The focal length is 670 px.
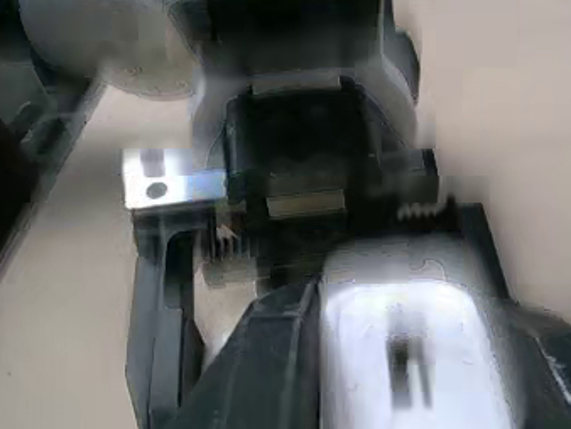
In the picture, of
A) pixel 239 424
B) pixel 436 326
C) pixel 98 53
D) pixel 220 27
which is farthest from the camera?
pixel 98 53

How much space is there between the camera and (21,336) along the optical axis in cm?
21.1

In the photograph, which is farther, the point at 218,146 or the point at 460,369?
the point at 218,146

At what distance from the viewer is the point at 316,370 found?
0.262 ft

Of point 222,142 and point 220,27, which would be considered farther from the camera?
point 222,142

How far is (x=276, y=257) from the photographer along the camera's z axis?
16.3cm

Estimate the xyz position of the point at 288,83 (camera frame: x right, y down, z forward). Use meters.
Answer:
(0.001, -0.032, 0.165)

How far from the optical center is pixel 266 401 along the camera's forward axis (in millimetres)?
69

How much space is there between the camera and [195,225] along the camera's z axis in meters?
0.16

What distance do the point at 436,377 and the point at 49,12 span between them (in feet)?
0.67

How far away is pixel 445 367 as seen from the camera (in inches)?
3.17

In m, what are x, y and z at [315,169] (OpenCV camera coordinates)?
(0.007, -0.010, 0.150)

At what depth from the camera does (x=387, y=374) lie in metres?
0.08

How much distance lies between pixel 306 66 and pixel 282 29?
2.8cm

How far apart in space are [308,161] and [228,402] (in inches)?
3.53

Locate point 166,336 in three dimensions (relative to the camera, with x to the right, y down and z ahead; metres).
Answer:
(-0.025, 0.026, 0.141)

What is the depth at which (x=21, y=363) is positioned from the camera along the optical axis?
0.20m

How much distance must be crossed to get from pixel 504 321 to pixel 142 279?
9.3 cm

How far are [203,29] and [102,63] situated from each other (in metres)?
0.13

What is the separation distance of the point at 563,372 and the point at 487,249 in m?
0.08

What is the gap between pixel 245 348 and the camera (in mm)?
79

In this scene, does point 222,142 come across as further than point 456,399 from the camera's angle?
Yes

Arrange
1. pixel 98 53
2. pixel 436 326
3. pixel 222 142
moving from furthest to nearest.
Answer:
1. pixel 98 53
2. pixel 222 142
3. pixel 436 326
